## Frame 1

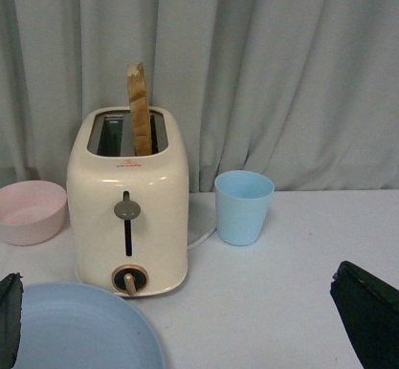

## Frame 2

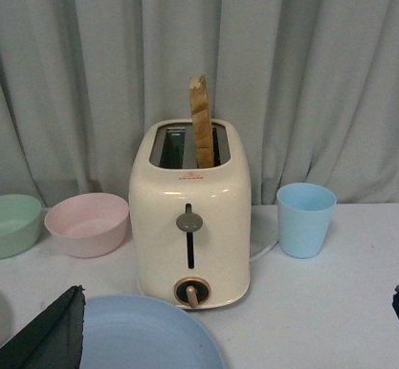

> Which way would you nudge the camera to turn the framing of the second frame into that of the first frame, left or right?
right
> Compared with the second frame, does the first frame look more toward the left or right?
right
